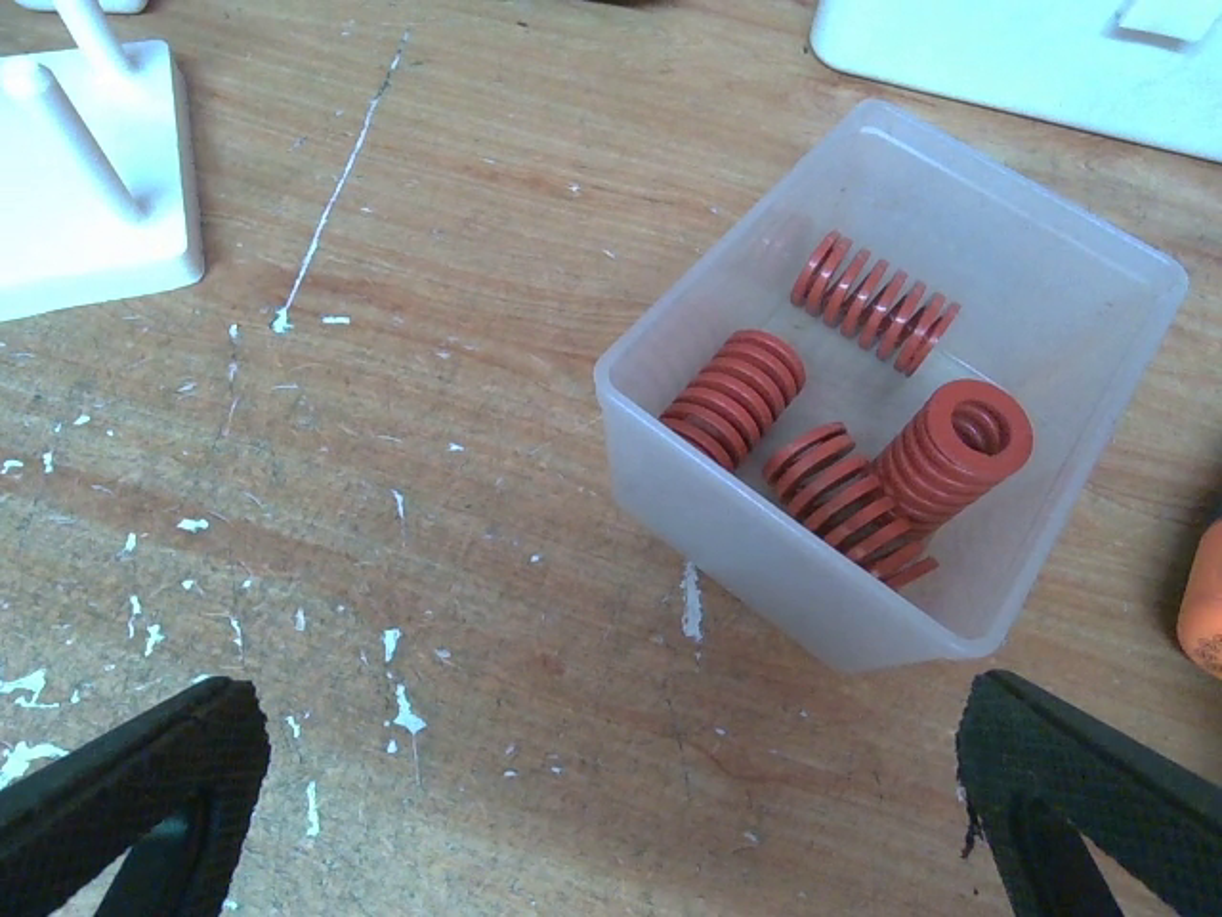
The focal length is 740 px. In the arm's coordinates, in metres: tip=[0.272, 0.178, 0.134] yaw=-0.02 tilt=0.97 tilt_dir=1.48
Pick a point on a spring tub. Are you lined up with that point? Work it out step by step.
Spring tub: pixel (888, 381)
Spot straight below the gripper: (575, 789)
Error right in the image ≈ 0.110 m
Error up in the image ≈ 0.134 m
Image right, in the arm's axes = (cos(yaw), sin(yaw)) = (cos(-0.02), sin(-0.02)) = (1.000, -0.020)
Image up, in the arm's axes = (-sin(yaw), cos(yaw)) = (0.020, 1.000)
Move = error right · image right + error up · image up = 0.110 · (1.000, -0.020) + 0.134 · (0.020, 1.000) = (0.113, 0.132) m
Goal = tip + move = (0.272, 0.178) + (0.113, 0.132) = (0.385, 0.310) m
Distance to move = √(0.113² + 0.132²) = 0.174 m
Lined up (within 0.02 m)? 0.174 ≥ 0.02, so no
